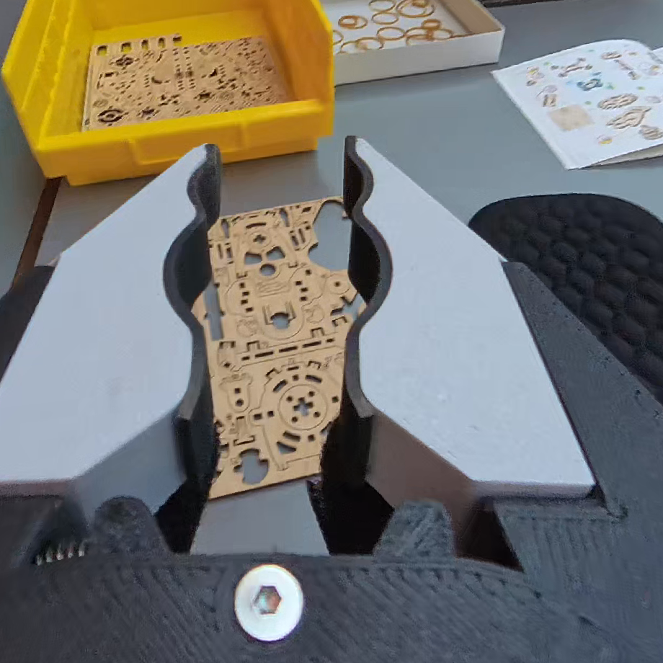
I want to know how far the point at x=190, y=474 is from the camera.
about 8.2 cm
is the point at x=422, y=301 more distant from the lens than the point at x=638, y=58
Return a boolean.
false
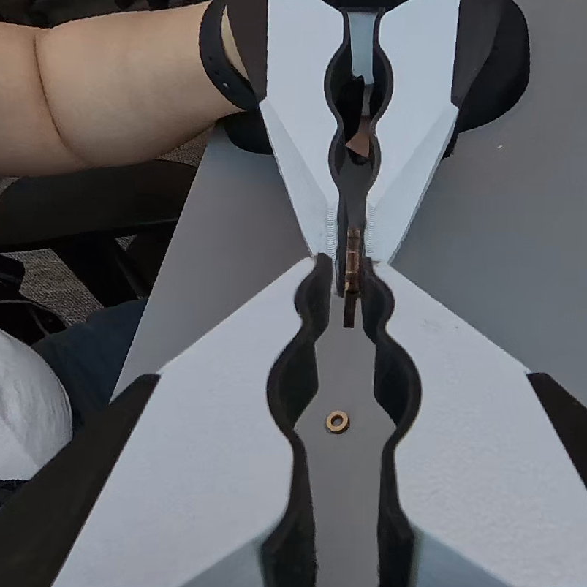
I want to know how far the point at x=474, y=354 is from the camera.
about 9.6 cm
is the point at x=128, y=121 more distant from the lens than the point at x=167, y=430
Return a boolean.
true
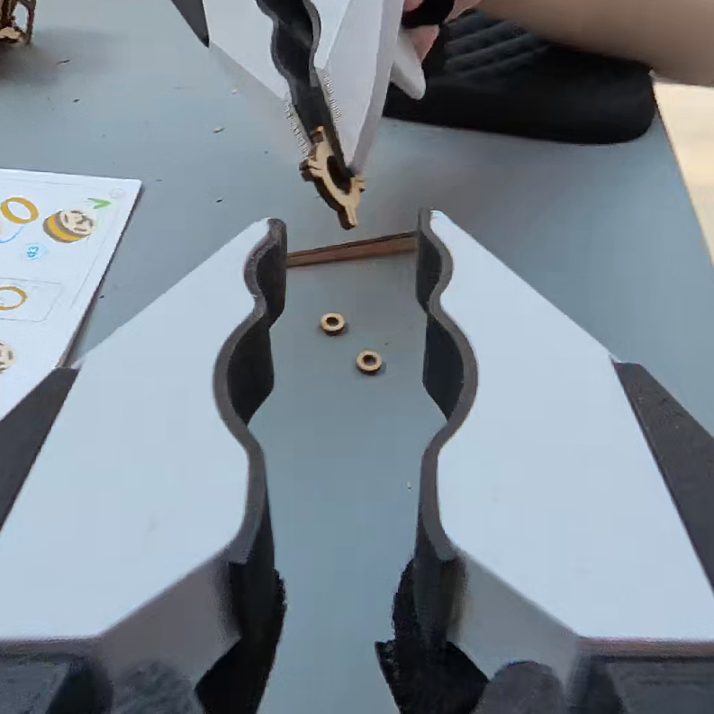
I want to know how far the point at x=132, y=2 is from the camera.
about 42.1 cm
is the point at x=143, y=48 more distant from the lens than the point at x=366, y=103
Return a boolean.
true
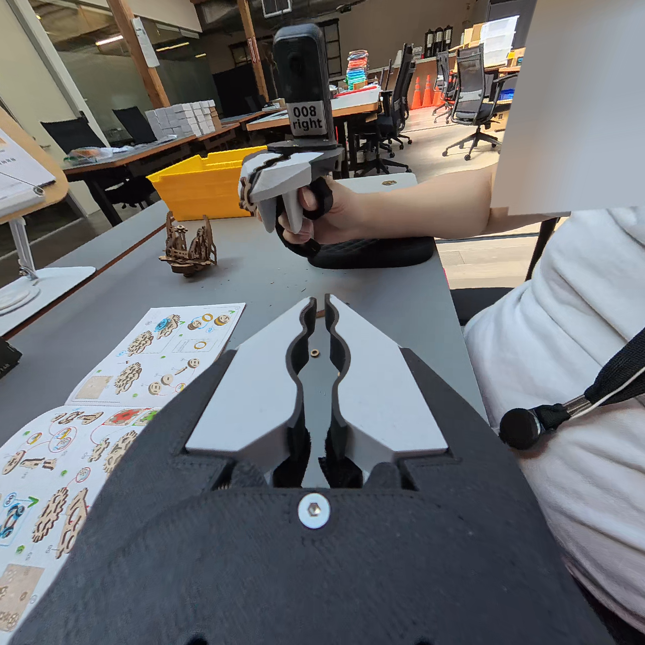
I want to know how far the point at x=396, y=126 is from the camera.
about 269.7 cm
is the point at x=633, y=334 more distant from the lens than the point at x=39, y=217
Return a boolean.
false
